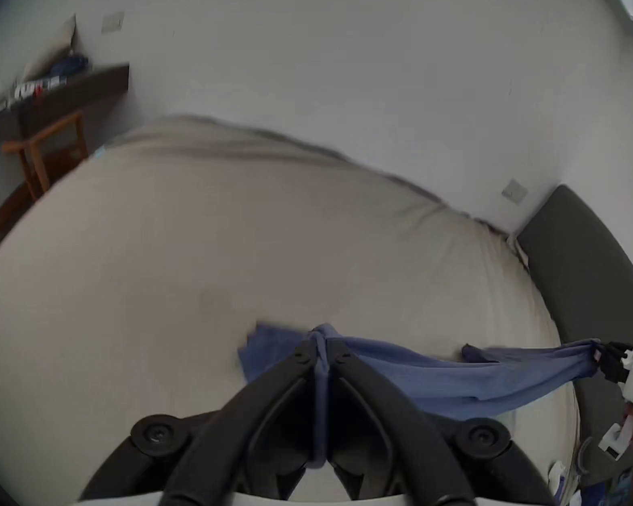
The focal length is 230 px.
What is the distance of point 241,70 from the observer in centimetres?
66.1

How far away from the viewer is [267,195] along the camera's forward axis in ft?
1.851

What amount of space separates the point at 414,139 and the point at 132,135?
3.536 ft

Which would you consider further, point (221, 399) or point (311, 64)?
point (311, 64)

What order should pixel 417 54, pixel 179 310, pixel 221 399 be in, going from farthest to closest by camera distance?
1. pixel 417 54
2. pixel 179 310
3. pixel 221 399

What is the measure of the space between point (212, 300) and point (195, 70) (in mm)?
927

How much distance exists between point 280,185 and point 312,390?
1.931ft

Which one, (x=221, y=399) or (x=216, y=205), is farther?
(x=216, y=205)

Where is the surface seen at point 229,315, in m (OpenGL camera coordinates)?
(-0.136, -0.099, -0.335)

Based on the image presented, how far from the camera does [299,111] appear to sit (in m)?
0.778

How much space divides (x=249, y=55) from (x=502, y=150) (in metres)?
1.137

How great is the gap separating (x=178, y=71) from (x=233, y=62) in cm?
26.6

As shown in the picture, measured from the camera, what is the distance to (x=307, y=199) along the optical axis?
606 millimetres

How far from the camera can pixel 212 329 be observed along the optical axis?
1.020 ft

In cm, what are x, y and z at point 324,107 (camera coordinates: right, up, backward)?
(2.7, 55.5, -75.7)

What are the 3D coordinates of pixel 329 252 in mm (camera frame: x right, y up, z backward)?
(27, 2, -500)

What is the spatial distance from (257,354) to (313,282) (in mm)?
177

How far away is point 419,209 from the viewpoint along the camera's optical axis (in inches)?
31.83

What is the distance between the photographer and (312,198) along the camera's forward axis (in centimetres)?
62.1

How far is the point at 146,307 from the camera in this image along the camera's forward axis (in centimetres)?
29.0

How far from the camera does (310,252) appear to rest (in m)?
0.481

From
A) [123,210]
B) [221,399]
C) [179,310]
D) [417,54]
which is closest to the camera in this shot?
[221,399]
